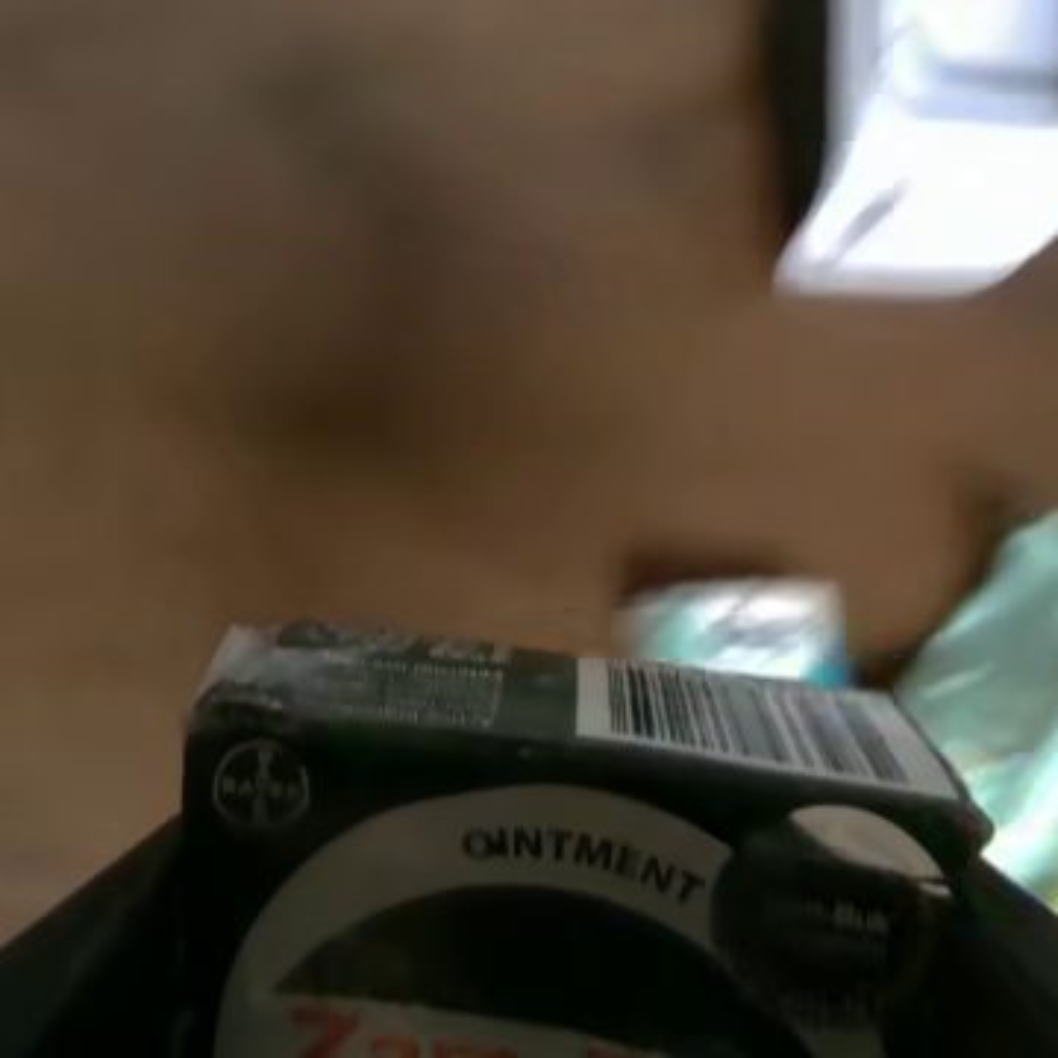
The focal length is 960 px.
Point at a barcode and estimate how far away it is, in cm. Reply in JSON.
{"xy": [789, 724], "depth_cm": 7.7}
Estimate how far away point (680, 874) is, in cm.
7.0
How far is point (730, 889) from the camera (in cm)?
7.0
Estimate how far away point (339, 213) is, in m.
0.279
